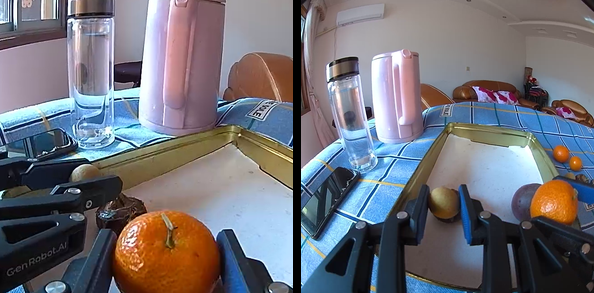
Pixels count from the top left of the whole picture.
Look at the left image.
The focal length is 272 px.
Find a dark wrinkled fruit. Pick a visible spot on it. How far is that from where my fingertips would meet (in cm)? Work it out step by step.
Where the fingertips would meet: pixel (166, 240), depth ≈ 12.9 cm
Dark wrinkled fruit: pixel (121, 208), depth ≈ 21.2 cm
Ahead = object depth - fingertip depth = 21.2 - 12.9 = 8.3 cm
Right of the fingertips ≈ -3.5 cm
Down from the fingertips ≈ -0.2 cm
Straight-line distance = sqrt(ahead^2 + right^2 + down^2) = sqrt(8.3^2 + (-3.5)^2 + (-0.2)^2) = 9.0 cm
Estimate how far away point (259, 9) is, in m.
1.999
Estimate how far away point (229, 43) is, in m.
2.209
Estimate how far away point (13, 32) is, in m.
1.297
